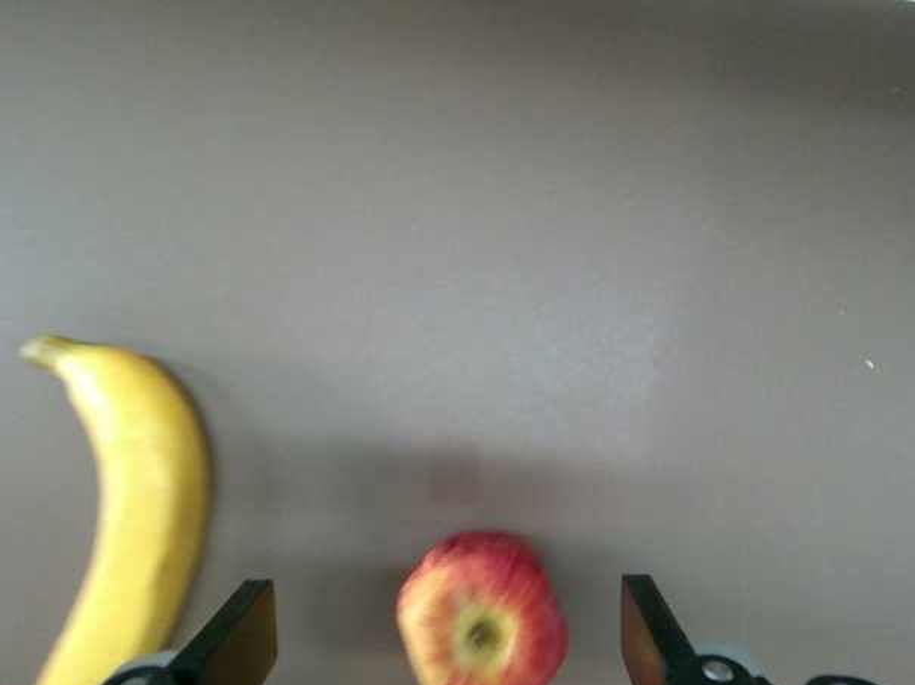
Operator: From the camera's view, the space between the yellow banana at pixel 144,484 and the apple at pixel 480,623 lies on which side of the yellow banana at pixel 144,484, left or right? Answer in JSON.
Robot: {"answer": "right"}
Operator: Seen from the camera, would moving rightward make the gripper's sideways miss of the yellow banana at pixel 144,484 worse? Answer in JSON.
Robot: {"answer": "yes"}
